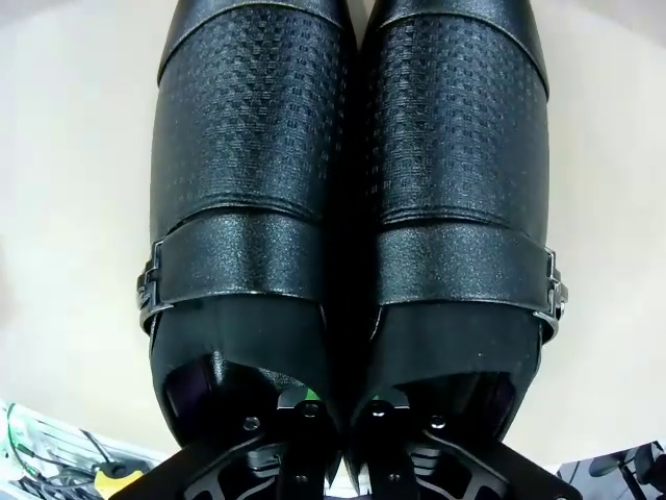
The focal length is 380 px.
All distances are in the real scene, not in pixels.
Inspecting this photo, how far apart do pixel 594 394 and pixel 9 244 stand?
1.365ft

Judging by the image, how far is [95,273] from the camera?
0.187 meters

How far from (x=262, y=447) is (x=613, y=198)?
204mm

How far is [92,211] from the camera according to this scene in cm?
17.5

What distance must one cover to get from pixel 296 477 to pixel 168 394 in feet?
0.169

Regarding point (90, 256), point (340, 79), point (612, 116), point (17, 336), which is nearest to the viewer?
point (340, 79)

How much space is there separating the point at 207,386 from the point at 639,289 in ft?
0.804

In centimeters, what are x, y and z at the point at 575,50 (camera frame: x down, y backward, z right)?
(-10.3, -13.9, 12.0)

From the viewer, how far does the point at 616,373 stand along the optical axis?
8.07 inches

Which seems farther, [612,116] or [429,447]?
[612,116]

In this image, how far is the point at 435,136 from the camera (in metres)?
0.103

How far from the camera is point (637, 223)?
0.168m

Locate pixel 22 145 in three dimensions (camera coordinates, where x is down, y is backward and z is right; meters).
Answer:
(-0.067, -0.161, -0.185)

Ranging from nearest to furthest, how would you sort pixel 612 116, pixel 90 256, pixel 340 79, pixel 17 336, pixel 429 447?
pixel 429 447, pixel 340 79, pixel 612 116, pixel 90 256, pixel 17 336

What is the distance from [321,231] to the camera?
0.352ft

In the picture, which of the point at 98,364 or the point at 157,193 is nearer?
the point at 157,193

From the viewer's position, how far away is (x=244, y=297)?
0.093 meters

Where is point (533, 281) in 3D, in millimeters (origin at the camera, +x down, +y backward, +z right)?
(7, -104, 61)

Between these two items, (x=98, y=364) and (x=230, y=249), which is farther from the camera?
(x=98, y=364)

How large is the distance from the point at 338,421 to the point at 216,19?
133mm

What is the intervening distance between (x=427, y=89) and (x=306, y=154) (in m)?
0.041

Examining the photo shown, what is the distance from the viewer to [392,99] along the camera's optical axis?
10.6 cm

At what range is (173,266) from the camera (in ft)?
0.333
